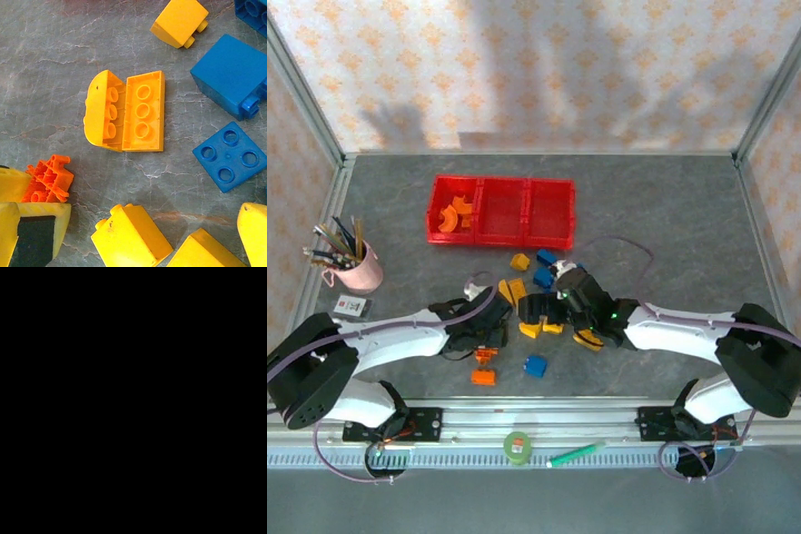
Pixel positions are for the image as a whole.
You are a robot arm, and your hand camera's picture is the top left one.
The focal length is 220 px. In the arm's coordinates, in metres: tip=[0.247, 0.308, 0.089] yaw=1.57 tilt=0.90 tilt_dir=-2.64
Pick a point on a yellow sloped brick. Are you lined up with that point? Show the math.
Yellow sloped brick: at (179, 23)
Where the gripper would land if lowered vertically: (182, 208)
Gap right in the image ≈ 0.016 m
Gap up in the image ≈ 0.136 m
Image right, in the arm's axes = (cos(yaw), sin(yaw)) = (cos(1.57), sin(1.57)) = (0.001, 1.000)
Image up, in the arm's axes = (-sin(yaw), cos(yaw)) = (-1.000, 0.001)
Move = gap right × image right + gap up × image up = 0.016 × (0.001, 1.000) + 0.136 × (-1.000, 0.001) = (-0.136, 0.016) m
New position = tip + move = (0.247, 0.308) + (-0.136, 0.016) = (0.111, 0.324) m
Distance to move = √((-0.136)² + 0.016²) = 0.137 m
Lined up (within 0.02 m)? 0.137 ≥ 0.02, so no
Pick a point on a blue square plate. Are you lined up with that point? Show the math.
Blue square plate: at (232, 156)
Where the gripper would land if lowered vertically: (182, 208)
Gap right in the image ≈ 0.038 m
Gap up in the image ≈ 0.030 m
Image right, in the arm's axes = (cos(yaw), sin(yaw)) = (cos(1.57), sin(1.57)) = (0.001, 1.000)
Image up, in the arm's axes = (-sin(yaw), cos(yaw)) = (-1.000, 0.001)
Move = gap right × image right + gap up × image up = 0.038 × (0.001, 1.000) + 0.030 × (-1.000, 0.001) = (-0.030, 0.038) m
New position = tip + move = (0.247, 0.308) + (-0.030, 0.038) = (0.217, 0.346) m
Distance to move = √((-0.030)² + 0.038²) = 0.048 m
Lined up (within 0.02 m)? 0.048 ≥ 0.02, so no
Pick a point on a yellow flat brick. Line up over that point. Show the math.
Yellow flat brick: at (143, 111)
Where the gripper would land if lowered vertically: (182, 208)
Gap right in the image ≈ -0.023 m
Gap up in the image ≈ 0.075 m
Image right, in the arm's axes = (cos(yaw), sin(yaw)) = (cos(1.57), sin(1.57)) = (0.001, 1.000)
Image up, in the arm's axes = (-sin(yaw), cos(yaw)) = (-1.000, 0.001)
Move = gap right × image right + gap up × image up = -0.023 × (0.001, 1.000) + 0.075 × (-1.000, 0.001) = (-0.075, -0.023) m
New position = tip + move = (0.247, 0.308) + (-0.075, -0.023) = (0.172, 0.285) m
Distance to move = √((-0.075)² + (-0.023)²) = 0.078 m
Lined up before moving (within 0.02 m)? 0.078 ≥ 0.02, so no
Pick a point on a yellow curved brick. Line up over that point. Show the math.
Yellow curved brick: at (99, 111)
Where the gripper would land if lowered vertically: (182, 208)
Gap right in the image ≈ -0.051 m
Gap up in the image ≈ 0.073 m
Image right, in the arm's axes = (cos(yaw), sin(yaw)) = (cos(1.57), sin(1.57)) = (0.001, 1.000)
Image up, in the arm's axes = (-sin(yaw), cos(yaw)) = (-1.000, 0.001)
Move = gap right × image right + gap up × image up = -0.051 × (0.001, 1.000) + 0.073 × (-1.000, 0.001) = (-0.073, -0.051) m
New position = tip + move = (0.247, 0.308) + (-0.073, -0.051) = (0.174, 0.257) m
Distance to move = √((-0.073)² + (-0.051)²) = 0.089 m
Lined up before moving (within 0.02 m)? 0.089 ≥ 0.02, so no
